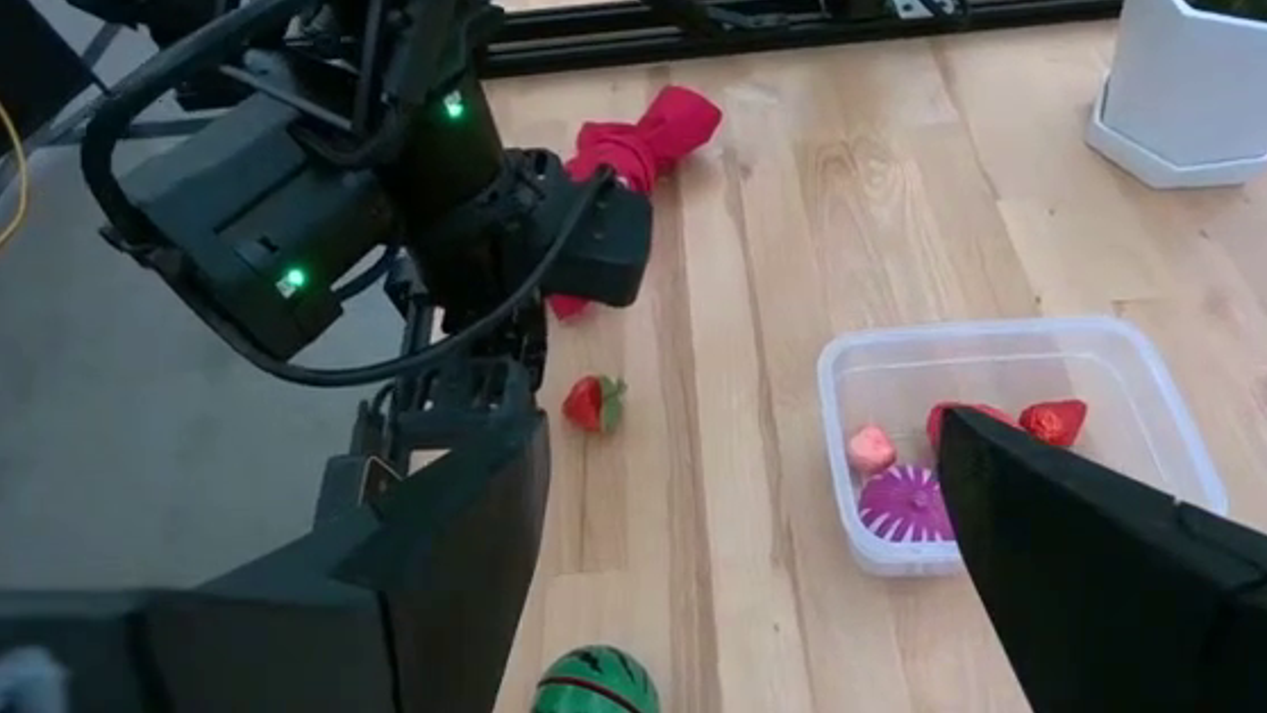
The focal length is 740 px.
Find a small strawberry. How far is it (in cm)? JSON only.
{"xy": [593, 398], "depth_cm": 44.9}
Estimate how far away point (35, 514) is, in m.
1.35
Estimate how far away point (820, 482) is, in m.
0.43
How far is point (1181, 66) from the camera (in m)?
0.47
